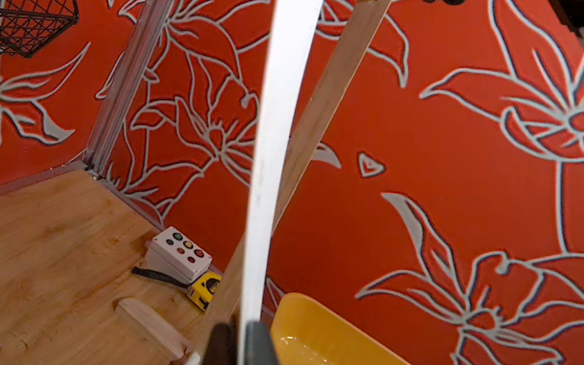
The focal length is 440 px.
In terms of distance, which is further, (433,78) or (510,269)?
(510,269)

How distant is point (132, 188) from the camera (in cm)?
84.2

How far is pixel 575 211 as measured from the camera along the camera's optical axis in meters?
0.662

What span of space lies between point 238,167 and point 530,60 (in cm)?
46.2

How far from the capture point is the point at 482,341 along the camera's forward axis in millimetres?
742

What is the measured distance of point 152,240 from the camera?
2.158 feet

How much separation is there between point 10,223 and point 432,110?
0.609 m

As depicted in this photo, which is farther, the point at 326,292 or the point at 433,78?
the point at 326,292

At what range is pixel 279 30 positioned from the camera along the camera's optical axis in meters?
0.070

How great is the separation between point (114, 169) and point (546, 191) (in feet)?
2.344

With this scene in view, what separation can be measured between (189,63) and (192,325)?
396mm

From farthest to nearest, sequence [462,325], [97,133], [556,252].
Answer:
1. [97,133]
2. [462,325]
3. [556,252]

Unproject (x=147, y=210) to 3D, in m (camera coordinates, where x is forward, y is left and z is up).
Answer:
(0.844, 0.279, -0.045)

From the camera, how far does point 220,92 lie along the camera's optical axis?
750mm

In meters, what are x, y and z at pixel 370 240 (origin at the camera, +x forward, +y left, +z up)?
(0.748, -0.119, -0.077)

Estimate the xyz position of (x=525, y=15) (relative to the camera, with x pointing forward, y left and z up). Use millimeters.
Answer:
(609, -313, 216)

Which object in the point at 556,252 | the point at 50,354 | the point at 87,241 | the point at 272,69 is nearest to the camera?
the point at 272,69

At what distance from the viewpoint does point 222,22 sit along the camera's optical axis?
28.22 inches

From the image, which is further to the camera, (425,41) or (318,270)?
(318,270)

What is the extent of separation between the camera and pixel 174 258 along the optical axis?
2.138 feet

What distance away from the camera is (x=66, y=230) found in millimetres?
624

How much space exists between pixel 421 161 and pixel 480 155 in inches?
3.16

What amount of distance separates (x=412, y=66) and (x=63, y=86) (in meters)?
0.536
